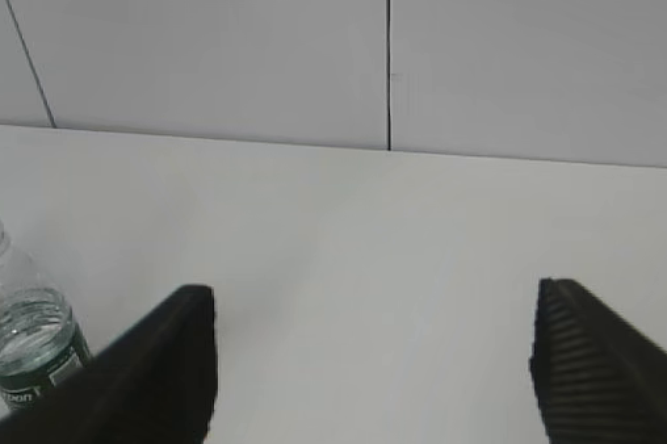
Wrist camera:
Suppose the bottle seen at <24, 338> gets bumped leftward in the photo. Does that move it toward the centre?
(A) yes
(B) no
(B) no
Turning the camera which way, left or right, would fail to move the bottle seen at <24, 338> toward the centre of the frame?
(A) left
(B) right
(B) right
